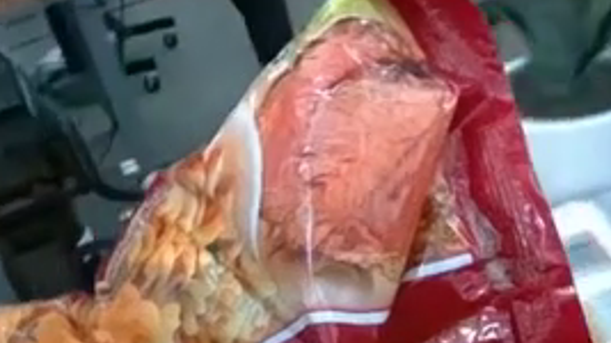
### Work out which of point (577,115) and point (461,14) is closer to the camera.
point (461,14)

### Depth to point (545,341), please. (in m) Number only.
0.119

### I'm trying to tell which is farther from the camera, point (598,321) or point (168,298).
point (598,321)

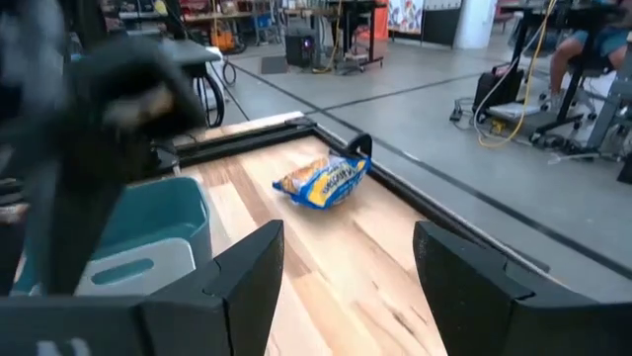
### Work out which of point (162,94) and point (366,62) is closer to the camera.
point (162,94)

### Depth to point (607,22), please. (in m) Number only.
2.305

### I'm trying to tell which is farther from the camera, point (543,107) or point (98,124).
point (543,107)

